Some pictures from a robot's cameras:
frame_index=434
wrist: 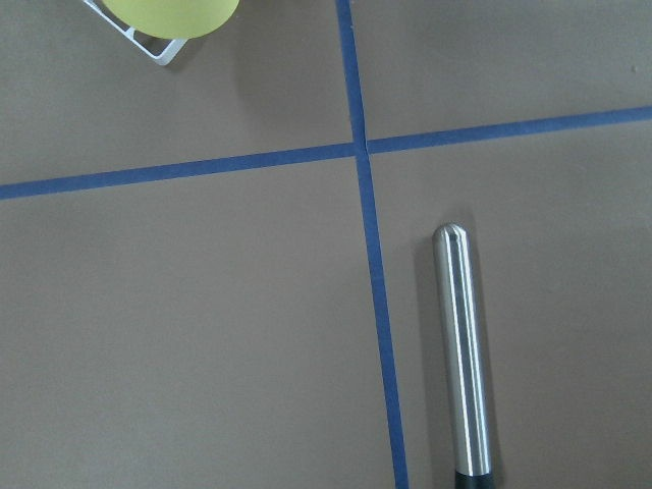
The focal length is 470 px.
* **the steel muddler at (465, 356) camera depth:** 13.0 inches
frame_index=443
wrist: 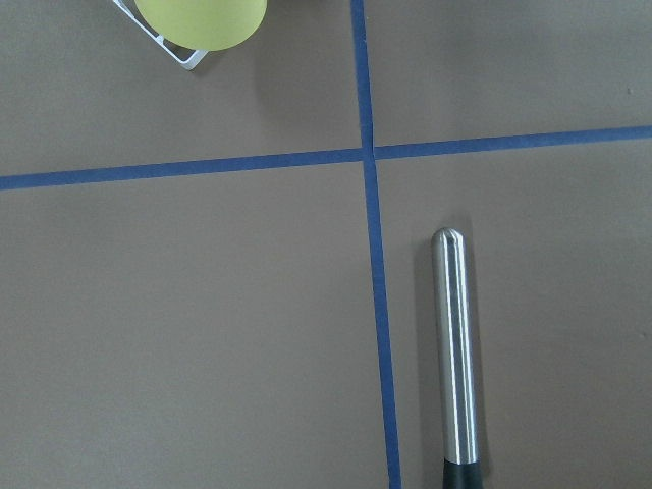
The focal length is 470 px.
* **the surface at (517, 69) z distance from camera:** 14.1 inches
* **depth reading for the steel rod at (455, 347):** 13.9 inches
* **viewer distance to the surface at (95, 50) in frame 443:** 13.6 inches
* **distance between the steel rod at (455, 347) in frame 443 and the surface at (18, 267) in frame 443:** 13.0 inches
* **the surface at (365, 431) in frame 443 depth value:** 14.3 inches
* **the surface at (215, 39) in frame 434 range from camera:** 12.8 inches
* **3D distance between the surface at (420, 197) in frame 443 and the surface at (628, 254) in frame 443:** 6.6 inches
